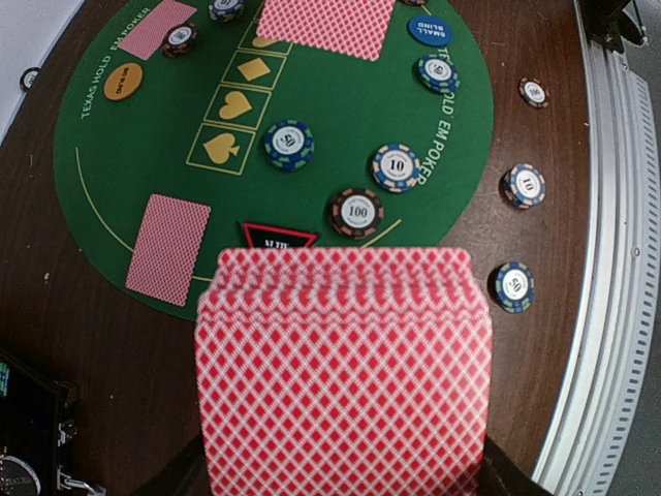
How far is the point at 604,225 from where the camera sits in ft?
0.964

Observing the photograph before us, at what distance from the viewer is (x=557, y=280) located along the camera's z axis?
286 millimetres

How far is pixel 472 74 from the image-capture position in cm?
30.8

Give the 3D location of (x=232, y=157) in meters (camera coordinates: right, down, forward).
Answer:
(-0.094, -0.089, 0.288)

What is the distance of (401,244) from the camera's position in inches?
11.14

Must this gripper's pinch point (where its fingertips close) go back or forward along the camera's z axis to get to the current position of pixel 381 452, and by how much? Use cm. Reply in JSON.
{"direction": "back", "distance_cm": 2.7}

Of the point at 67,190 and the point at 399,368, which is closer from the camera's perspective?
the point at 399,368

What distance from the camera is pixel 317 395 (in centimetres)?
6.6

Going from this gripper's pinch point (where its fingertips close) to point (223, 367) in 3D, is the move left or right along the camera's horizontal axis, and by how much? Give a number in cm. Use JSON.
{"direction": "left", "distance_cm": 2.5}

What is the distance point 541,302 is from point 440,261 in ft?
0.866

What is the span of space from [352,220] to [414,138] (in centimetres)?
10.0

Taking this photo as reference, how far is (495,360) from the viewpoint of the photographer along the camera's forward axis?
27.6 centimetres

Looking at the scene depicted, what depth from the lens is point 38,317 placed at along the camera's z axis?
26.4 cm

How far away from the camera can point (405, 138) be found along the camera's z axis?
0.295m

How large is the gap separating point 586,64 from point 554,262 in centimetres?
28.3

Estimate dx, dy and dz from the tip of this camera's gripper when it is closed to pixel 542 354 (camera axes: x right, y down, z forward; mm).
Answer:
(188, 37, 184)

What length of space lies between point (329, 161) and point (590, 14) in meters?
0.466

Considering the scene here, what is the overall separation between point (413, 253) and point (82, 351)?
33.3 centimetres

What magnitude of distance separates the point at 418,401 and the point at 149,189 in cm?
30.2

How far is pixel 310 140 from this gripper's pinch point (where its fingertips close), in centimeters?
24.1

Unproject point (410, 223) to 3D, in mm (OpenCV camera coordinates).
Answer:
(59, -29, 285)

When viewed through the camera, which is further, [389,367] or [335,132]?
[335,132]

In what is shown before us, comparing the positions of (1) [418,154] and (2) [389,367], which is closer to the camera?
(2) [389,367]

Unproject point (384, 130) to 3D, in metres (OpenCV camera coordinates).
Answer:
(0.040, -0.114, 0.295)

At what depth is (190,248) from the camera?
0.276m
